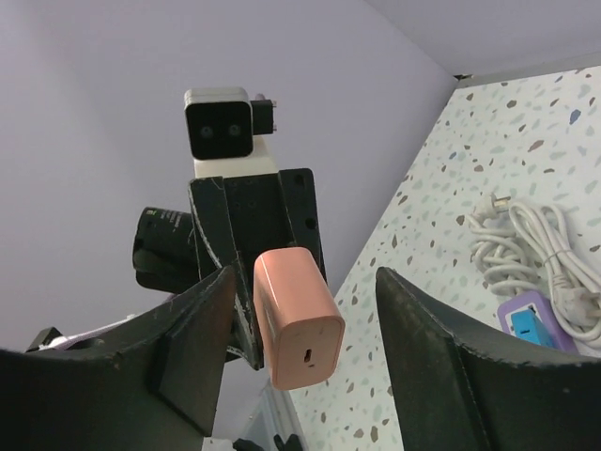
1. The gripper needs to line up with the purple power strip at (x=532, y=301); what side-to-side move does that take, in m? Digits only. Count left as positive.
-0.229
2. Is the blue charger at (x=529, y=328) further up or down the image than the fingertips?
down
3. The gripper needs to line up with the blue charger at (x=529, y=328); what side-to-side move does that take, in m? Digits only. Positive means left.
-0.186
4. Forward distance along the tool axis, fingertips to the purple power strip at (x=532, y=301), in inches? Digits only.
4.0
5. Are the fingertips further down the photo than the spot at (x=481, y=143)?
yes
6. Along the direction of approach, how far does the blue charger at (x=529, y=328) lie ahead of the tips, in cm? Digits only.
5.2
